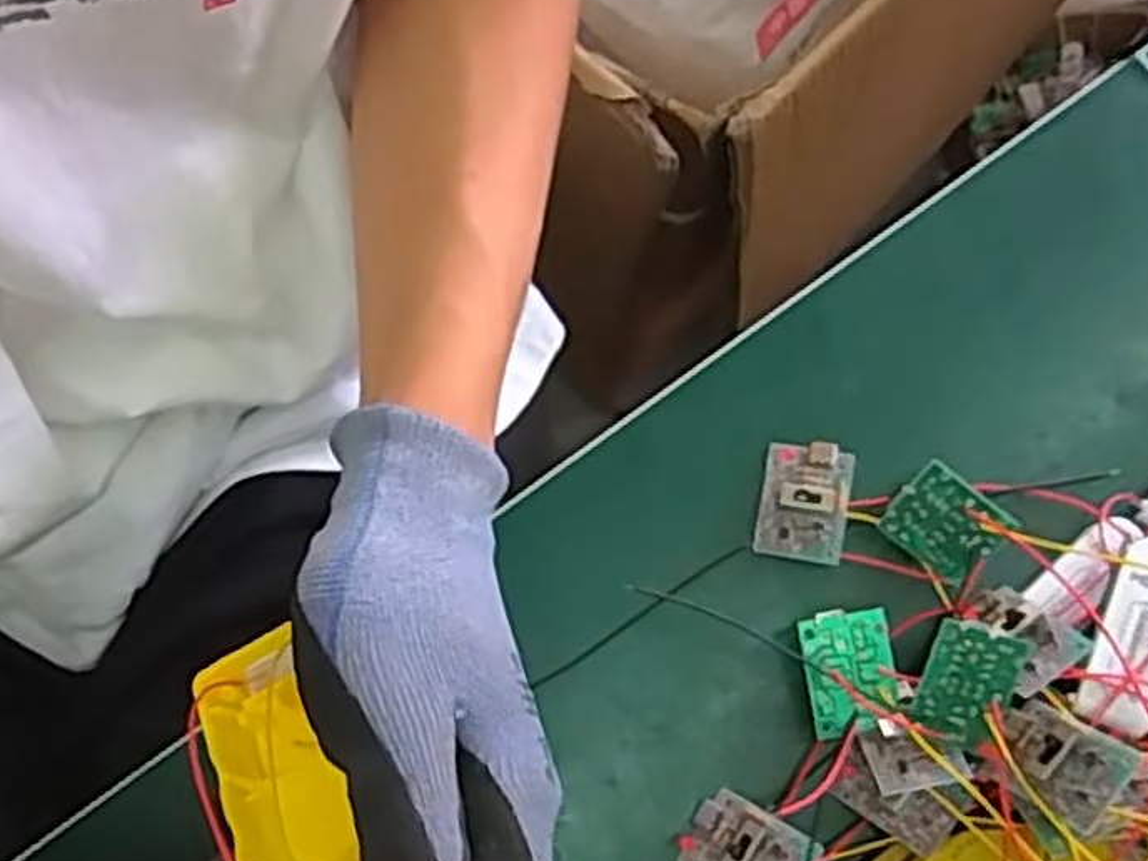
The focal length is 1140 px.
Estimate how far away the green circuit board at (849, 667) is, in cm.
33.9
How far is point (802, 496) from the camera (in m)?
0.345
